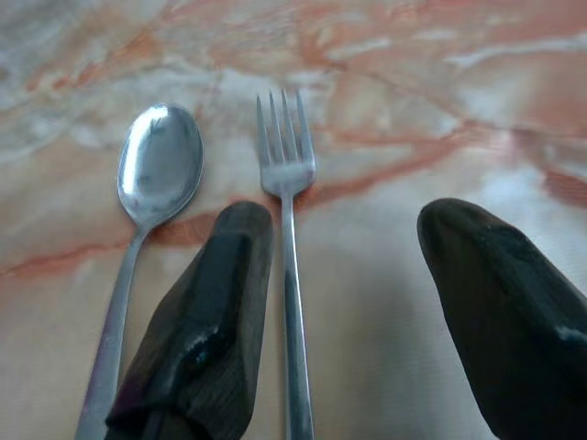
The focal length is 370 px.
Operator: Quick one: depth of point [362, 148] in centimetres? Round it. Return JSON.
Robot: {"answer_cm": 16}
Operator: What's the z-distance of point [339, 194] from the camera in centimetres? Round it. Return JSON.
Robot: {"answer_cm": 14}
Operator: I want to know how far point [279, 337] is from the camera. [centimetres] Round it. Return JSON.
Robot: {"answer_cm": 11}
